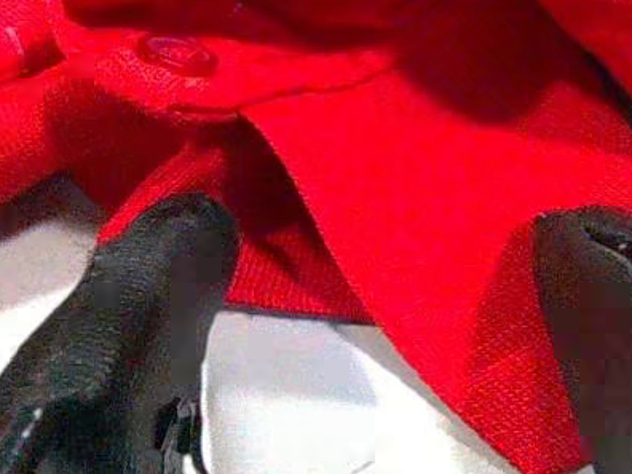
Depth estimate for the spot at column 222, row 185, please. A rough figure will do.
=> Close to 11 cm.
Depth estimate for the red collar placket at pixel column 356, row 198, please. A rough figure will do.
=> Close to 10 cm.
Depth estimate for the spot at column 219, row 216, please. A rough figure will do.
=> Close to 10 cm.
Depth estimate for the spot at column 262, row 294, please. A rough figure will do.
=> Close to 11 cm.
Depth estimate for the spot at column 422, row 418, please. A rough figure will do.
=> Close to 10 cm.
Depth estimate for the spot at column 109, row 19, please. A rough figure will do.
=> Close to 9 cm.
